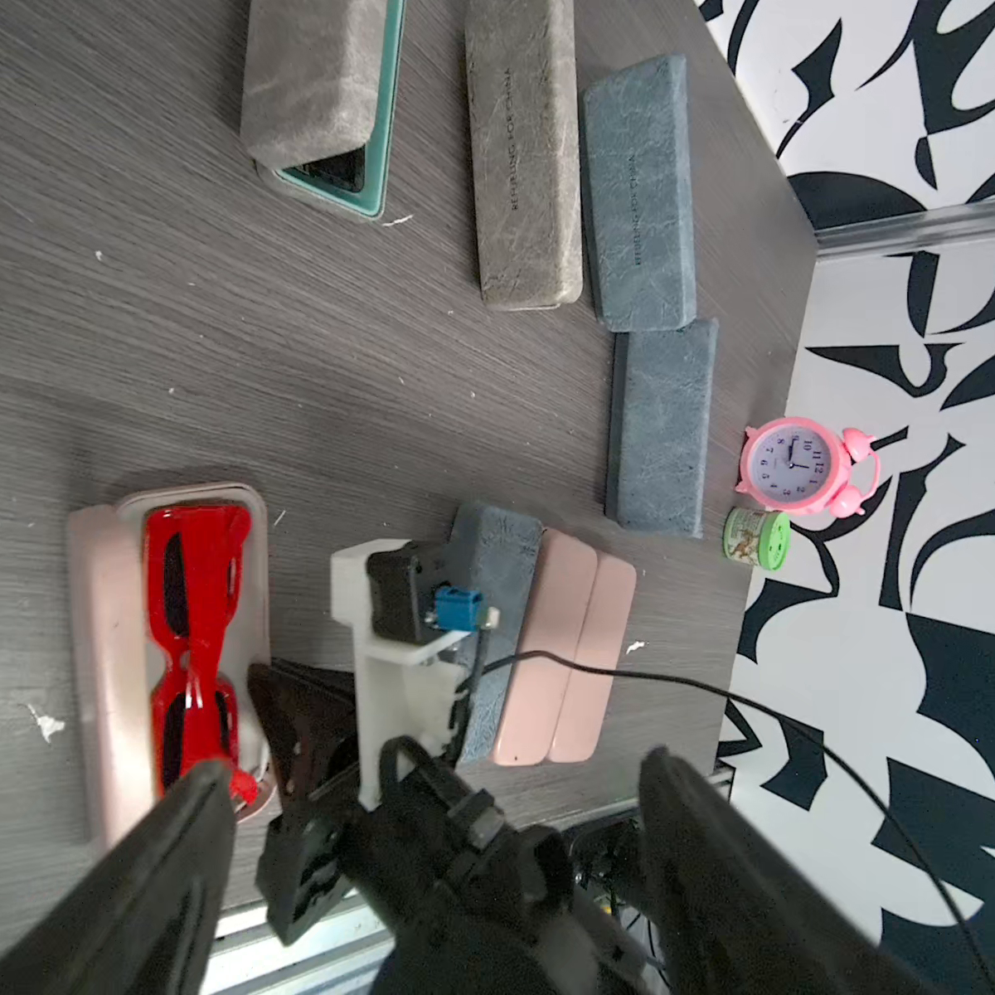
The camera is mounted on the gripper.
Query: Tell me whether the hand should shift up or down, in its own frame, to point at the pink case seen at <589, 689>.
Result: It's down.
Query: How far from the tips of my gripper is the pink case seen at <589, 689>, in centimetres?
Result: Distance is 39.7 centimetres.
